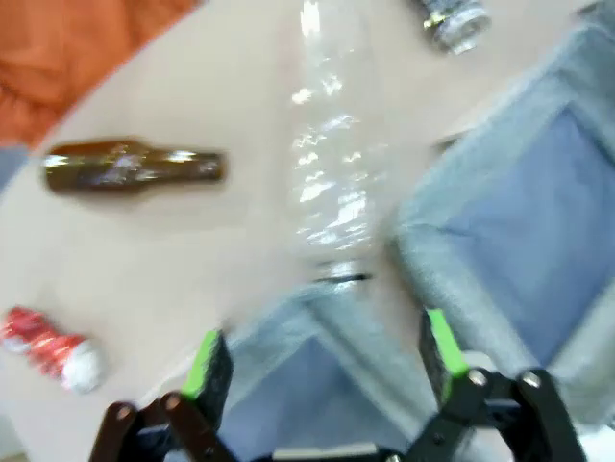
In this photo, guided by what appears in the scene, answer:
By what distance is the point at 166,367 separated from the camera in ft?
0.91

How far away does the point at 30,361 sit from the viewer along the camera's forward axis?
0.944 ft

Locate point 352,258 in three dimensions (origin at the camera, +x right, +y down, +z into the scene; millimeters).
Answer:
(36, 18, 282)

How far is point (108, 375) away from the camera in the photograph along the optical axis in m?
0.28

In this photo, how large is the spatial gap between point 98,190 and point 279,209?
166mm

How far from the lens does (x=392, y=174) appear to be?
28.8 cm

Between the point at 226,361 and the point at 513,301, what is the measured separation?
0.801 ft

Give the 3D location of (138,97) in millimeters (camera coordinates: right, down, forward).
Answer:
(-182, -149, 325)

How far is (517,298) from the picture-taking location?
0.848 feet

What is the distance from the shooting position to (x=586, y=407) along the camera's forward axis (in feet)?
0.56

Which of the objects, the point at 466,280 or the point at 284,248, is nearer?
the point at 466,280

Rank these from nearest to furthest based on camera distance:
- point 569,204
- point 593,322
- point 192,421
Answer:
point 192,421
point 593,322
point 569,204

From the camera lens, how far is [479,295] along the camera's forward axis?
25.3 cm

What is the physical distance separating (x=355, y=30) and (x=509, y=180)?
0.698ft

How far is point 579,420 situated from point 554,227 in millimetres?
174

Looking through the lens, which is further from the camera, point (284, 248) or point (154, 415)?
point (284, 248)

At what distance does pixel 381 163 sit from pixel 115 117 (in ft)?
0.92

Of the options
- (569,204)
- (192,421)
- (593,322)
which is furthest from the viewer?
(569,204)

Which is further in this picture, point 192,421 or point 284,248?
point 284,248

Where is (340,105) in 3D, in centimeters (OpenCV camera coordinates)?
(3.0, -11.9, 30.2)

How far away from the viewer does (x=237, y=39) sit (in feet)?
1.06

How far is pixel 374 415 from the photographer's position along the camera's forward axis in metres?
0.26

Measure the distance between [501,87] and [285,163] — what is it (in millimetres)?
232
